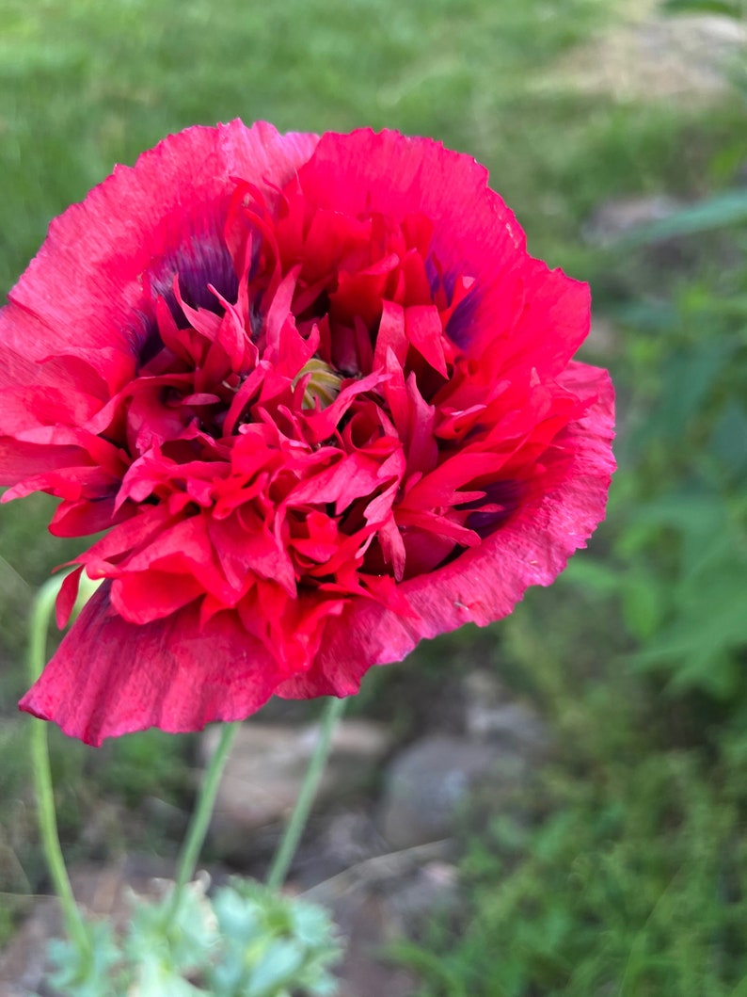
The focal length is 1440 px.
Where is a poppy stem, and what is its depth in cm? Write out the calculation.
Position in the image: (46, 773)
Opposite edges: (37, 593), (82, 952)
Size in the image = √((82 - 37)² + (952 - 593)²) = 362 px
Real size ≈ 9.5 cm
Depth = focal length × real size / size in the image = 1440 × 9.5 / 362 = 37.8 cm
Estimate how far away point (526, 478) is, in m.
0.291
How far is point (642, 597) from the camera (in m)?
0.557
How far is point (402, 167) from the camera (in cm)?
30.0
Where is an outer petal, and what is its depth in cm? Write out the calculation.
Position in the image: (486, 563)
Opposite edges: (280, 695), (611, 438)
Size in the image = √((611 - 280)² + (695 - 438)²) = 419 px
Real size ≈ 8.1 cm
Depth = focal length × real size / size in the image = 1440 × 8.1 / 419 = 27.8 cm
